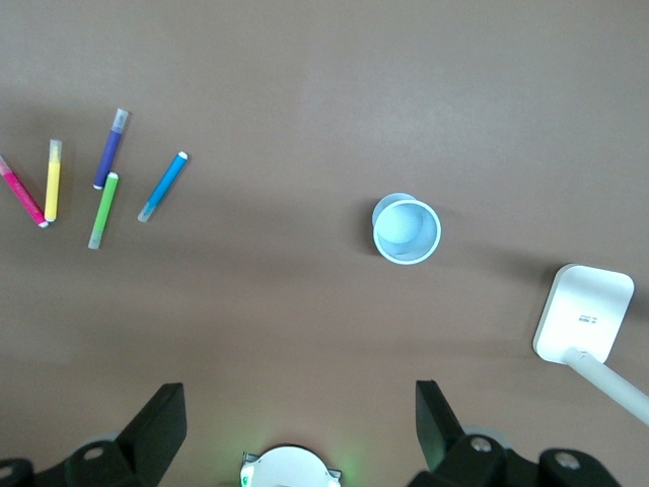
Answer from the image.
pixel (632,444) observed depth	68.8 centimetres
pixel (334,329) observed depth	66.7 centimetres
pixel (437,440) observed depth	11.9 centimetres
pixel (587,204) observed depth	60.2 centimetres
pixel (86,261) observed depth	66.1 centimetres
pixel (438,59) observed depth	56.8 centimetres
